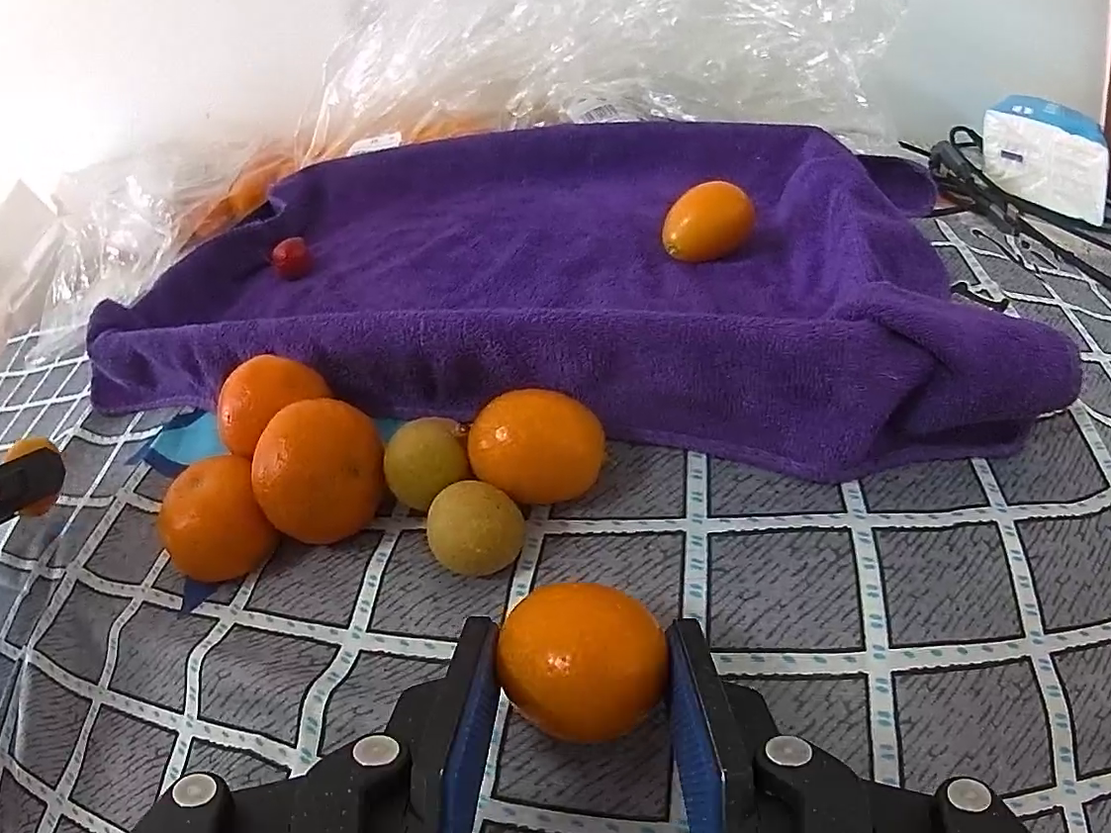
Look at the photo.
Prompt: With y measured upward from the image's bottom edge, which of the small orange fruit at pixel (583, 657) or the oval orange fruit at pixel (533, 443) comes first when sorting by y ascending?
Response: the small orange fruit

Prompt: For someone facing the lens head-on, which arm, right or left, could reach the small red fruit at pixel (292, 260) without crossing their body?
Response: right

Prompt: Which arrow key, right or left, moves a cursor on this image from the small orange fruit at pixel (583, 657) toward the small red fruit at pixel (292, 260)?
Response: left

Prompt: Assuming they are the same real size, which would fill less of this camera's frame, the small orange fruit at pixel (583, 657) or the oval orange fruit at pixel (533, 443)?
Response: the oval orange fruit

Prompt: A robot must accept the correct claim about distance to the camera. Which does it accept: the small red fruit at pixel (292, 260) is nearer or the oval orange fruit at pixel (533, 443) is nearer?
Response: the oval orange fruit is nearer

